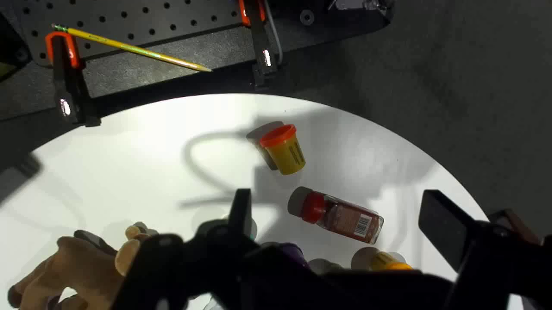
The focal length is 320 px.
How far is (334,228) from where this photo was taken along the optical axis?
43.5 cm

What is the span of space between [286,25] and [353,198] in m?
0.262

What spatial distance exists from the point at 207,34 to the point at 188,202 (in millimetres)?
227

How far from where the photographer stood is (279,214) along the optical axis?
18.23 inches

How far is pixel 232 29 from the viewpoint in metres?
0.407

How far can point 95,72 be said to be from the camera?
0.393 m

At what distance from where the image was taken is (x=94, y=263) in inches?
15.31

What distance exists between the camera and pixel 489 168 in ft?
3.764

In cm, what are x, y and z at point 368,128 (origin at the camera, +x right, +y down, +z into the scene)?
(13.2, -4.0, 45.8)

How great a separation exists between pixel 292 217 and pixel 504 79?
3.452 feet

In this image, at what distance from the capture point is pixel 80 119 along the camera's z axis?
0.377 meters

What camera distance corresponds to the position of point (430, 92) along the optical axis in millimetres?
1067

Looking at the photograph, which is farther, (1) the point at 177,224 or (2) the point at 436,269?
(2) the point at 436,269

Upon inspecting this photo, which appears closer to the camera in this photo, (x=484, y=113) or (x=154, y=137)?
(x=154, y=137)

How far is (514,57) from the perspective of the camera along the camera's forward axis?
108.7 centimetres

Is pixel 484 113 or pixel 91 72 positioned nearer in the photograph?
pixel 91 72

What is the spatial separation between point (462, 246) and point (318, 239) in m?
0.363

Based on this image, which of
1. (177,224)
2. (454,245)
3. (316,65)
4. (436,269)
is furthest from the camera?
(316,65)

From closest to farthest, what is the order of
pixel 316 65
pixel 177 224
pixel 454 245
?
1. pixel 454 245
2. pixel 177 224
3. pixel 316 65

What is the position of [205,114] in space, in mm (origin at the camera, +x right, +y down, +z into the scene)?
(-95, -57, 424)

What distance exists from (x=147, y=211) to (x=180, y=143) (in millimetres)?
106

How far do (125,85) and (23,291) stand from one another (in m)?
0.285

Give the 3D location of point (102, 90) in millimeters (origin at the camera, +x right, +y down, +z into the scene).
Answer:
(-219, -84, 398)
